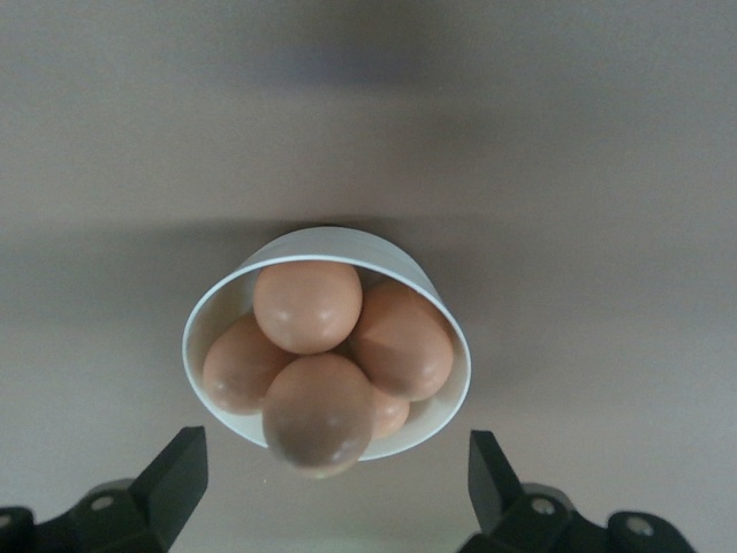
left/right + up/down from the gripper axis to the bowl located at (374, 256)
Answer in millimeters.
The alignment correction needed for the bowl located at (374, 256) in the tool frame is 12 mm right and 67 mm up.

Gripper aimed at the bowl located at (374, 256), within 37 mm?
No.

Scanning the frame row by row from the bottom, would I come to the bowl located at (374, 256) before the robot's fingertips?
No.

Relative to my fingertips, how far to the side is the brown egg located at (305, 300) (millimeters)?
For the brown egg located at (305, 300): 12 mm left.

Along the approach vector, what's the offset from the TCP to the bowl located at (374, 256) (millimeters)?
9 mm more.

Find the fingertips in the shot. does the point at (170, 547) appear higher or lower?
In the shot, the point at (170, 547) appears lower than the fingertips.

